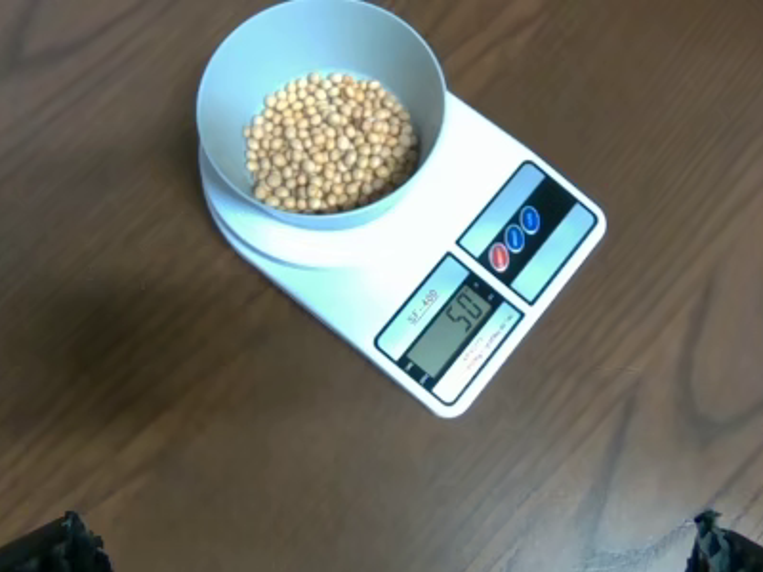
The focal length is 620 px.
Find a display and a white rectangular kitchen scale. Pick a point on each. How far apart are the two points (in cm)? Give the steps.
Display: pixel (464, 313), depth: about 34.3 cm
White rectangular kitchen scale: pixel (430, 285), depth: about 34.1 cm
Difference across the image: about 2.5 cm
Depth difference = 34.3 - 34.1 = 0.2 cm
Total distance = sqrt(difference across the image^2 + depth difference^2) = sqrt(2.5^2 + 0.2^2) = 2.5 cm
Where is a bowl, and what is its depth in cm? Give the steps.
Position in the image: (325, 37)
Edges: (213, 55), (426, 162)
Size in the image = sqrt((426 - 213)^2 + (162 - 55)^2) = 238 px
Physical size: about 11.7 cm
Depth = focal length * physical size / size in the image = 620 * 11.7 / 238 = 30.5 cm
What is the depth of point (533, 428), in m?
0.346
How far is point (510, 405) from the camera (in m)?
0.349
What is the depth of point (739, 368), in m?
0.355
